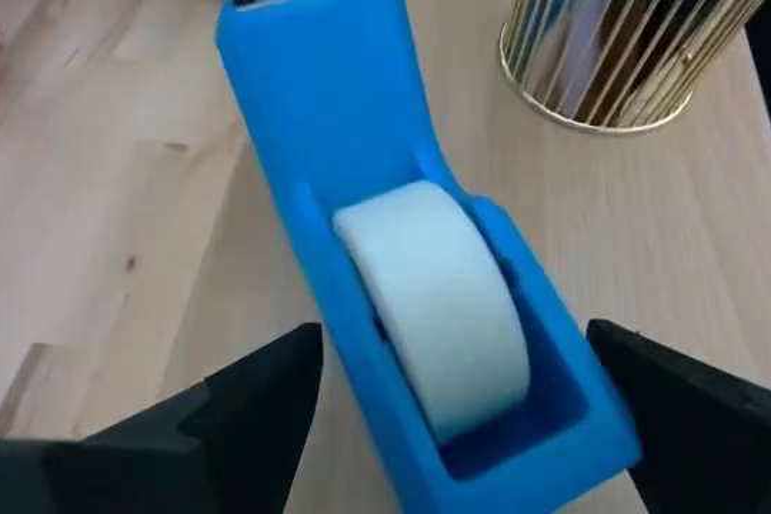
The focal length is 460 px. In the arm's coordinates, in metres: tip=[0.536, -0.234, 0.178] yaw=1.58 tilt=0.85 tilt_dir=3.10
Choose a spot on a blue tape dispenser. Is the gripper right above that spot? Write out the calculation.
Blue tape dispenser: pixel (407, 271)
Going straight down, the gripper lands at: (453, 338)
Error right in the image ≈ -0.013 m
Error up in the image ≈ 0.001 m
Image right, in the arm's axes = (cos(yaw), sin(yaw)) = (cos(1.58), sin(1.58)) = (-0.009, 1.000)
Image up, in the arm's axes = (-sin(yaw), cos(yaw)) = (-1.000, -0.009)
Move = error right · image right + error up · image up = -0.013 · (-0.009, 1.000) + 0.001 · (-1.000, -0.009) = (-0.001, -0.013) m
Goal = tip + move = (0.536, -0.234) + (-0.001, -0.013) = (0.535, -0.247) m
Distance to move = √((-0.001)² + (-0.013)²) = 0.013 m
Lined up (within 0.02 m)? 0.013 < 0.02, so yes
